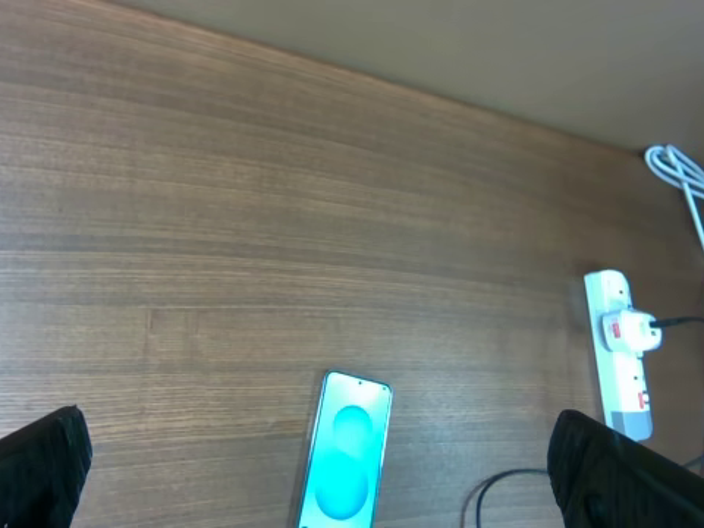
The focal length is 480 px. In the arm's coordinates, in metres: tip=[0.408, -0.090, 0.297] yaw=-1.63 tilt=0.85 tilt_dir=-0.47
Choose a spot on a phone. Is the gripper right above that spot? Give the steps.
Phone: at (352, 415)
Where the gripper would land: (158, 418)
Error right in the image ~ 0.164 m
Error up in the image ~ 0.004 m
Image right, in the arm's axes = (cos(yaw), sin(yaw)) = (cos(-1.63), sin(-1.63)) = (-0.059, -0.998)
Image up, in the arm's axes = (-sin(yaw), cos(yaw)) = (0.998, -0.059)
Move = error right * image right + error up * image up = 0.164 * (-0.059, -0.998) + 0.004 * (0.998, -0.059) = (-0.006, -0.164) m
Target = tip + move = (0.408, -0.090) + (-0.006, -0.164) = (0.402, -0.254) m
Distance to move = sqrt((-0.006)**2 + (-0.164)**2) = 0.164 m
Lined up (within 0.02 m)? 0.164 >= 0.02, so no
